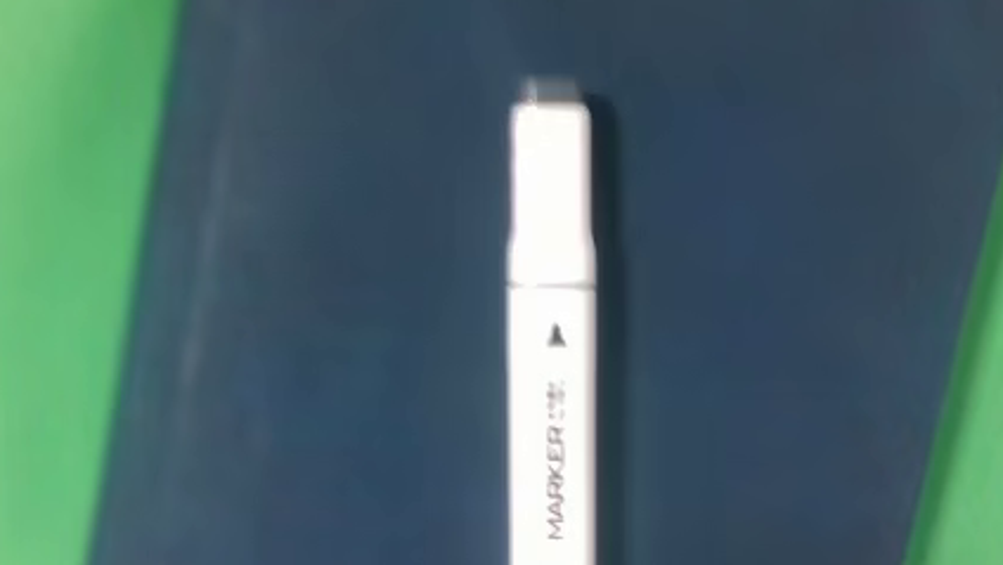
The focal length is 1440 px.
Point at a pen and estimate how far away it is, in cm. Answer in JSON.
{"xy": [554, 516], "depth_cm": 27.3}
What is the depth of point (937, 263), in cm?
28.1
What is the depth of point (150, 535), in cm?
29.4
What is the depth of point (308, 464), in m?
0.291
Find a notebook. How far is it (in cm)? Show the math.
Position in the image: (308, 445)
Opposite edges: (133, 312), (926, 471)
Size in pixels = √((926 − 133)² + (471 − 312)²) = 809 px
Real size ≈ 16.2 cm
Depth = focal length × real size ÷ size in pixels = 1440 × 16.2 ÷ 809 = 28.8 cm
